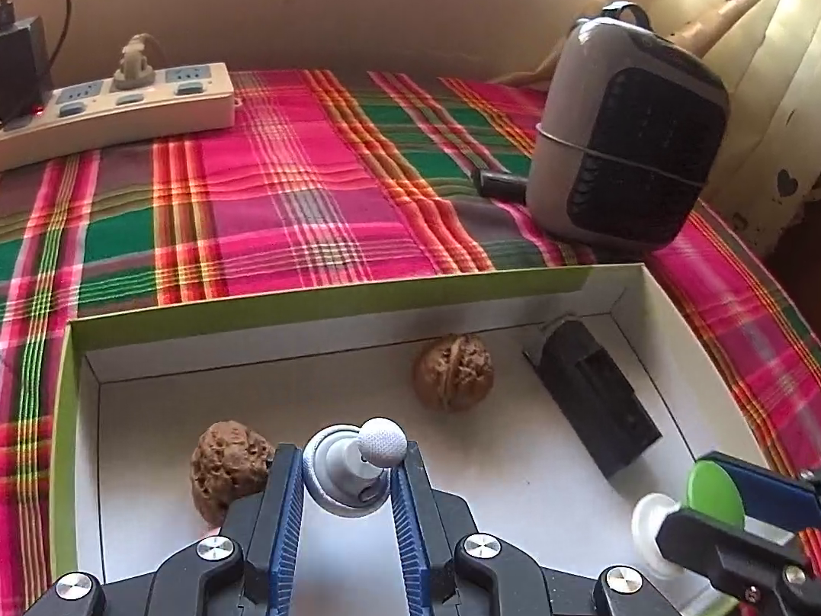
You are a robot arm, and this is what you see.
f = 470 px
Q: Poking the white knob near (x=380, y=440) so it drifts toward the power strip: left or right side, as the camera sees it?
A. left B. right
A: B. right
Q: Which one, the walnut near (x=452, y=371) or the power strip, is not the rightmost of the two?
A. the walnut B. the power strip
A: B. the power strip
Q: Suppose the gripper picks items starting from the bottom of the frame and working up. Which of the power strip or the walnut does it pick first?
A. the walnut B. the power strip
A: A. the walnut
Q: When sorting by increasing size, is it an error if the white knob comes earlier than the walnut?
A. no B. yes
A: A. no
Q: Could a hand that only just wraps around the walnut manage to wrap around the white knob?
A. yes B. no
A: A. yes
